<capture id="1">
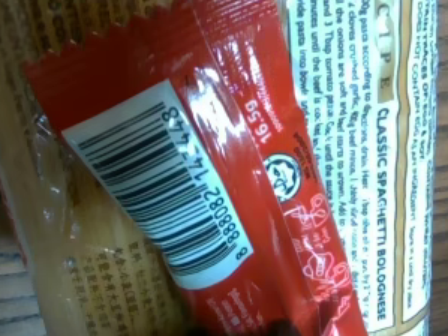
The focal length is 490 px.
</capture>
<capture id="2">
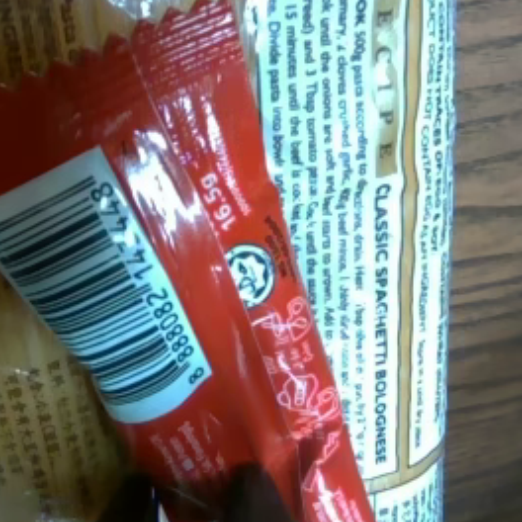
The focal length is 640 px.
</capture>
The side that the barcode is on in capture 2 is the left.
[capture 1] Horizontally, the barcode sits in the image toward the left.
